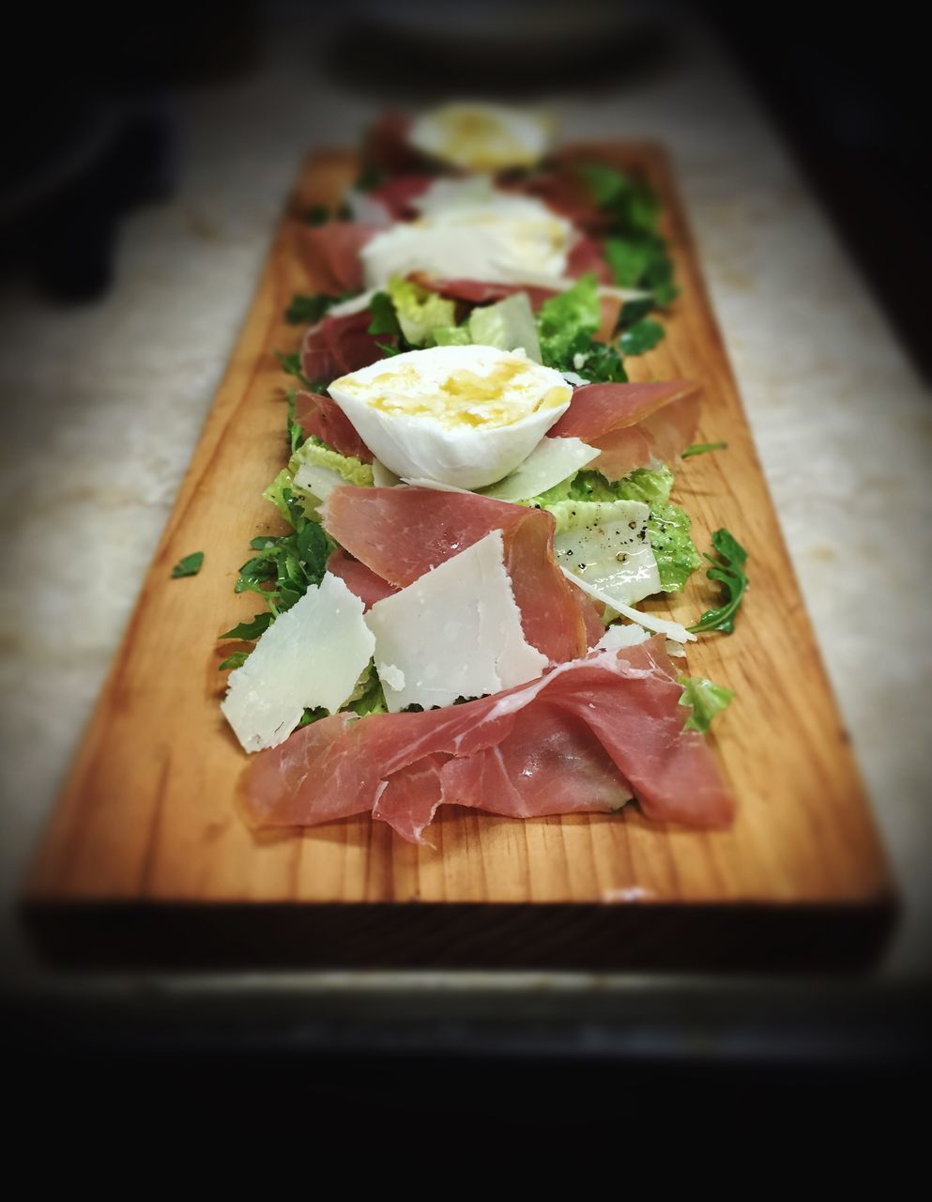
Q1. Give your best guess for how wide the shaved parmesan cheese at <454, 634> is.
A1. 4.2 centimetres

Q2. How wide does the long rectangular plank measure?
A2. 19.7 centimetres

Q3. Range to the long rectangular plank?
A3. 38.3 centimetres

